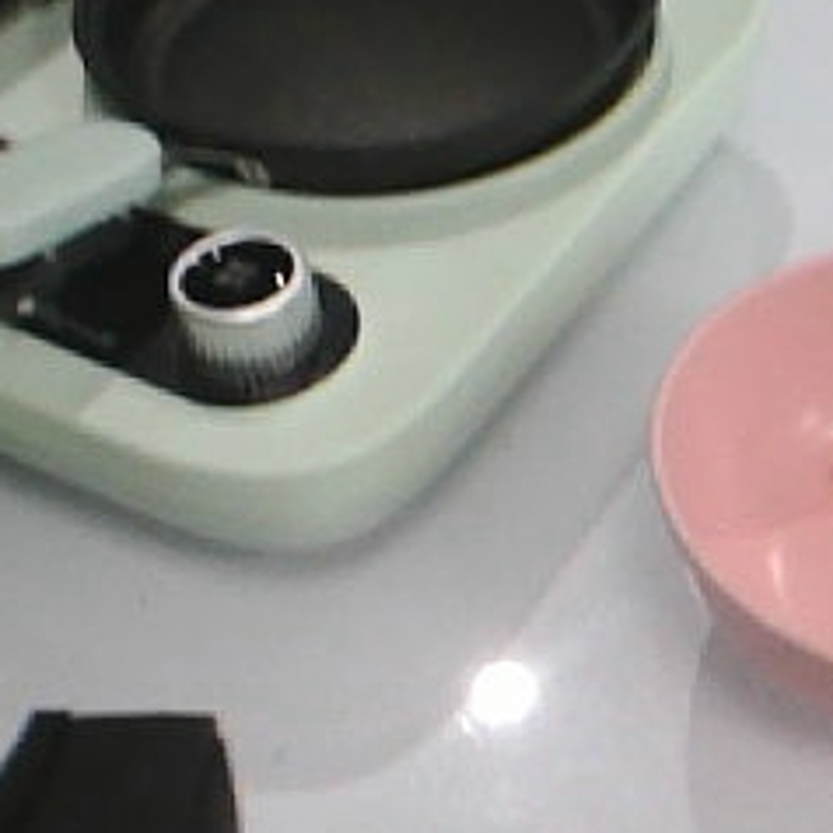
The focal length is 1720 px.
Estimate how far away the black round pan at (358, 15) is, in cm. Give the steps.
Actual size ≈ 15.9 cm
Edges: (75, 15), (656, 15)
Size in the image = 656 − 75 = 581 px
Distance = focal length × actual size / size in the image = 1720 × 15.9 / 581 = 47.1 cm
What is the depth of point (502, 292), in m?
0.404
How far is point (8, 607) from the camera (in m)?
0.418
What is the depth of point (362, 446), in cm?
37.3
